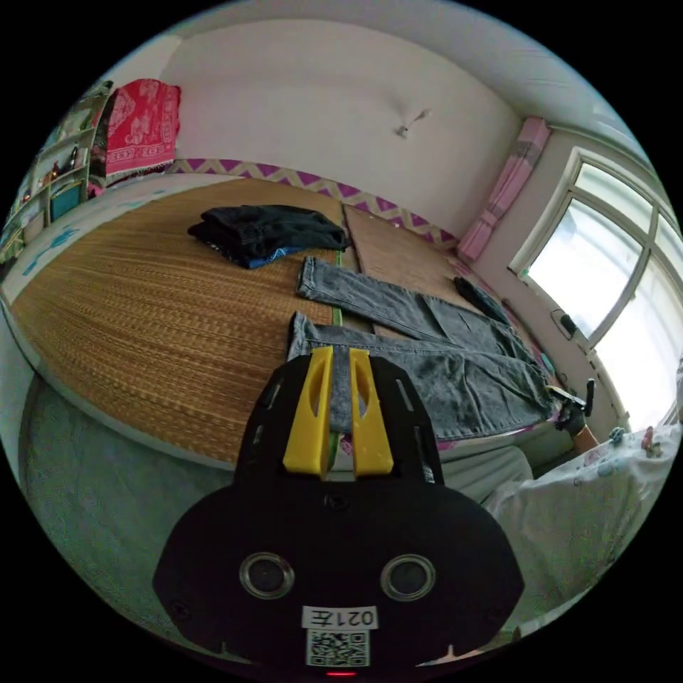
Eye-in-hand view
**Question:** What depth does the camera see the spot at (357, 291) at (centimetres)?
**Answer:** approximately 47.4cm

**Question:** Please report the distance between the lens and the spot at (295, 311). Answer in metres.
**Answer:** approximately 0.315m

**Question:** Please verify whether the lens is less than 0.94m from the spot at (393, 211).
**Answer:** no

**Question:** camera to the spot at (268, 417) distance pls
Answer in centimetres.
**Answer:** approximately 7.6cm

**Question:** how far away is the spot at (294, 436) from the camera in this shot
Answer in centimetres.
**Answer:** approximately 7.0cm

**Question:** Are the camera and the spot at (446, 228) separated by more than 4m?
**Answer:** no

